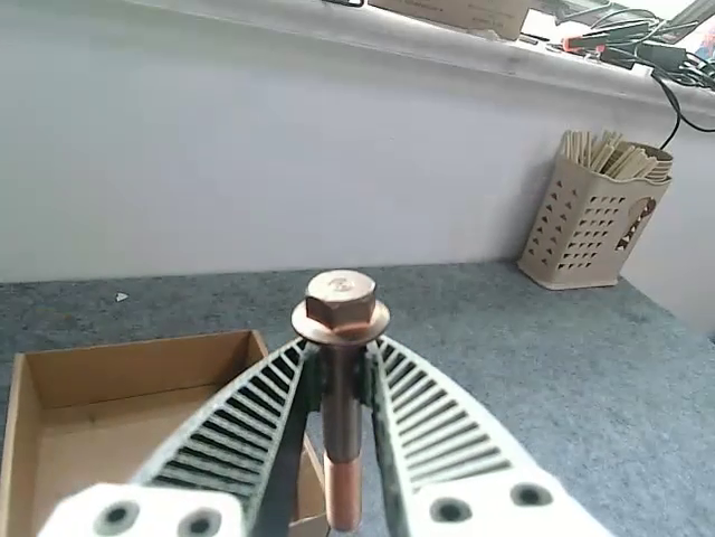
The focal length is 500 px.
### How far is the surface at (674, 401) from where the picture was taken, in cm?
Approx. 50.8 cm

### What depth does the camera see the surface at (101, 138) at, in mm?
Approx. 409 mm

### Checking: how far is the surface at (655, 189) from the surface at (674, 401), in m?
Approx. 0.262 m

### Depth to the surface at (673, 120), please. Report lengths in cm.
Approx. 68.8 cm

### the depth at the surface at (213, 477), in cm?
Approx. 8.5 cm

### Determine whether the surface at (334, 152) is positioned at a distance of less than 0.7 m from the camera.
Yes

